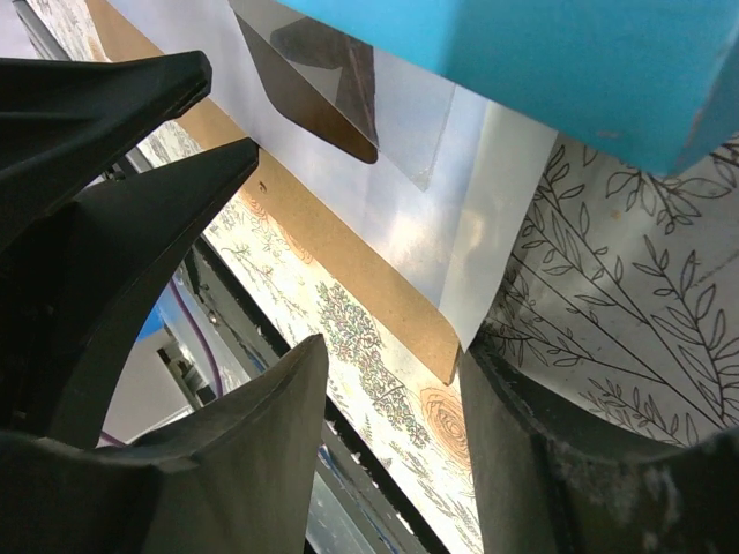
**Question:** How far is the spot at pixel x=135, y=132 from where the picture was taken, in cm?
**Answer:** Roughly 14.8 cm.

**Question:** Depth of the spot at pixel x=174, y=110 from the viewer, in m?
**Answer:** Roughly 0.154 m.

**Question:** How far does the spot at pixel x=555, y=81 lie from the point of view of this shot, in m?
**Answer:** Roughly 0.059 m.

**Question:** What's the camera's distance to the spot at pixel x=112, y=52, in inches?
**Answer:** Roughly 12.8 in.

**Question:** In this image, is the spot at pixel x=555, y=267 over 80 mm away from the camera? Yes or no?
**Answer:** Yes.

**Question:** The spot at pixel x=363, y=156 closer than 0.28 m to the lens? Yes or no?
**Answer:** Yes.

